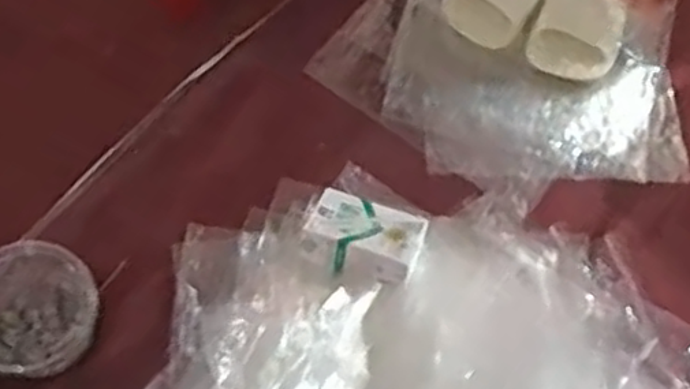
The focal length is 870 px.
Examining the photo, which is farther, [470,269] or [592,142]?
[592,142]

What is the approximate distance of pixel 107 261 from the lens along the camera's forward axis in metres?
0.834

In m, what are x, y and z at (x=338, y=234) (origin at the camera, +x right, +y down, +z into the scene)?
(-0.006, 0.037, 0.810)

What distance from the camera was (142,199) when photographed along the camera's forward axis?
863mm

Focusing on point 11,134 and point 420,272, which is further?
point 11,134

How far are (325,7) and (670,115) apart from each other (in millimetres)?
401

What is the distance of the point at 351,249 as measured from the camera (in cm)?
80.1

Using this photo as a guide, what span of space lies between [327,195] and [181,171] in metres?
0.158

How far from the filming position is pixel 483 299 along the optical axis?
0.777 metres

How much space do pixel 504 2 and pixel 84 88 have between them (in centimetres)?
46.9

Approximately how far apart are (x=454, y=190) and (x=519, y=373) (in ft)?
0.714

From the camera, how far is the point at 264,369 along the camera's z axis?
2.462 feet

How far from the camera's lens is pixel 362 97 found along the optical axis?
93.5 cm

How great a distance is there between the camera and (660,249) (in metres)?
0.883

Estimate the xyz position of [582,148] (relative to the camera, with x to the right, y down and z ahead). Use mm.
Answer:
(256, -50, 927)

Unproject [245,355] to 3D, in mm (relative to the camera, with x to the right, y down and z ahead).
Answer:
(-85, 137, 753)

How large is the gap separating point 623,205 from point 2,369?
0.611 m

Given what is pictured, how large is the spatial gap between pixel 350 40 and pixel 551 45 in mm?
222

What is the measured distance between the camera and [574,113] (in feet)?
3.096

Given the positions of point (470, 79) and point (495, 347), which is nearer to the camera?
point (495, 347)

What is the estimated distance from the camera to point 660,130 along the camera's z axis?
0.937m
